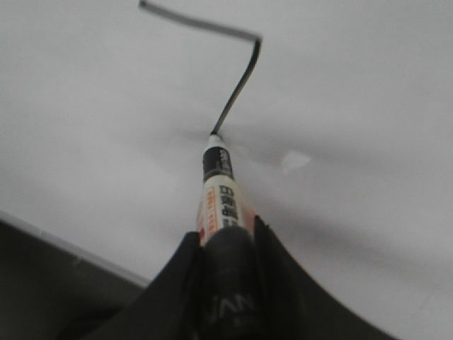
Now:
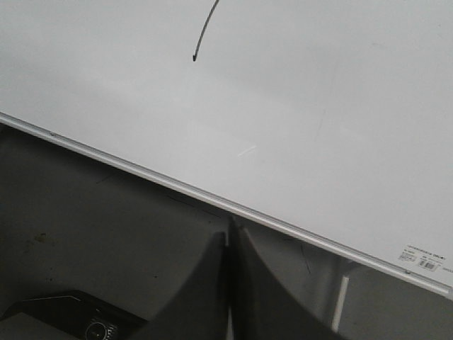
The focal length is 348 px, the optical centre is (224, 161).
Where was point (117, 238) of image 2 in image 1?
hidden
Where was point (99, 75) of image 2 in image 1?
[67, 191]
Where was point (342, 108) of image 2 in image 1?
[451, 298]
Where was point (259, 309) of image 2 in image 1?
on the gripper
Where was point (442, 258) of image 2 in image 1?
out of view
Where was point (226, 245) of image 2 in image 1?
on the gripper
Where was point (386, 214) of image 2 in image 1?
out of view
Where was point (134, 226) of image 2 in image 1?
hidden
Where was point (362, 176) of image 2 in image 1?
out of view
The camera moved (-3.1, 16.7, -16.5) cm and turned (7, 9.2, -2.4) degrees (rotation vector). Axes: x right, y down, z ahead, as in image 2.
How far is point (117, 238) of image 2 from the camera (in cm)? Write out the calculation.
Same point in image 1: hidden, so can't triangulate
Estimated depth ≈ 114.4 cm
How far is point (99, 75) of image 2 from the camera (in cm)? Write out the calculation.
Same point in image 1: (67, 191)
Lens distortion: small
Without the rotation = (67, 191) rotated by (-7, -9.2, 2.4) degrees = (-12, 231)
Shift in y = 231 - 75 = 156 px
Pixels from centre = 231 - 161 = 70 px
Depth = (focal length × move down - pixels from centre × move ahead) / shift = (348 × 16.7 - 70 × (-16.5)) / 156 = (5811.6 - (-1155)) / 156 = 6966.6 / 156 = 44.7 cm
